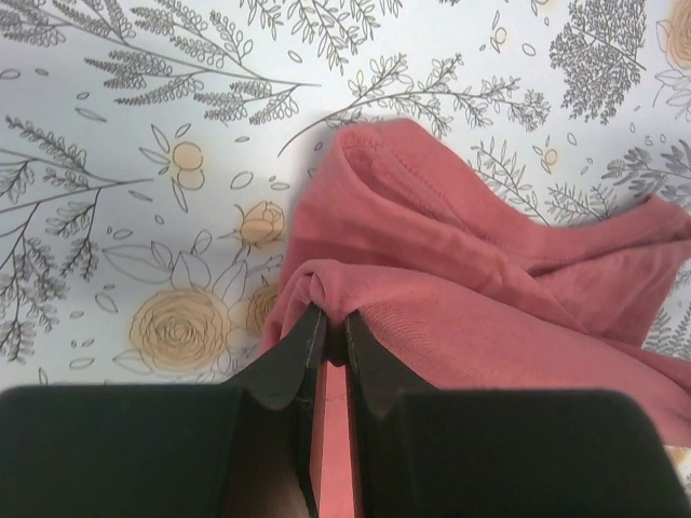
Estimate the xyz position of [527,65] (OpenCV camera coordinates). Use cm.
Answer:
(8.5, -8.8, 18.7)

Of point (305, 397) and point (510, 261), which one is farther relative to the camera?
point (510, 261)

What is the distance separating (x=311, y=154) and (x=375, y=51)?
0.05 metres

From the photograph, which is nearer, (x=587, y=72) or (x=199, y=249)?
(x=199, y=249)

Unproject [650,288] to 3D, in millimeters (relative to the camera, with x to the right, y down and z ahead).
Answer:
(182, 15, 243)

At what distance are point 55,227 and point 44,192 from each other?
0.041ft

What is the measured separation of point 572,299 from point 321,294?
0.525 ft

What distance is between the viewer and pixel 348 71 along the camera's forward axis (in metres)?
0.16

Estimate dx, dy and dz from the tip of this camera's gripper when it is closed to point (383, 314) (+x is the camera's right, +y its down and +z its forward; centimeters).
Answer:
(1.9, 0.1, 1.0)

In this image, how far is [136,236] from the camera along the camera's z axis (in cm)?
15.9

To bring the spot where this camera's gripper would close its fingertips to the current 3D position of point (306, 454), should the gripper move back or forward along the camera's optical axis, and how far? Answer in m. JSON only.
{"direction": "back", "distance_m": 0.066}

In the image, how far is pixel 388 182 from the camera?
0.576 ft

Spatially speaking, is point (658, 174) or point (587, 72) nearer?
point (587, 72)

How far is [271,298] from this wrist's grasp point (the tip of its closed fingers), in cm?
4.4

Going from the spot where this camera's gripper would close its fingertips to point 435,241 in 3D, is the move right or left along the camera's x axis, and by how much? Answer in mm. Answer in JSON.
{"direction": "right", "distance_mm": 44}

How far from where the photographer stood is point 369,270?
0.16 meters

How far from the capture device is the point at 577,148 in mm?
211

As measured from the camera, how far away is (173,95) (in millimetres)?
148

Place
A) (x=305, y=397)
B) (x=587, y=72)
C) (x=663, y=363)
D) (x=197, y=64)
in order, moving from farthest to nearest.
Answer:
(x=663, y=363), (x=587, y=72), (x=197, y=64), (x=305, y=397)

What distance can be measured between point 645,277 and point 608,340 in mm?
41

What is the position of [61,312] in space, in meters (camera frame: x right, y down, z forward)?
(-0.105, 0.019, 0.159)

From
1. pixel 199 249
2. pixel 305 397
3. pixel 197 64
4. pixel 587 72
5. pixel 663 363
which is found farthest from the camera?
pixel 663 363

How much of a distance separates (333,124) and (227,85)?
0.04 m

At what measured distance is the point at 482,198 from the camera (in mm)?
195

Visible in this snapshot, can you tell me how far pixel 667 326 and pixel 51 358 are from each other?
0.36 metres

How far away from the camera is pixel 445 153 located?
183 millimetres

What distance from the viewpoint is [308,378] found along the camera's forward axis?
87mm
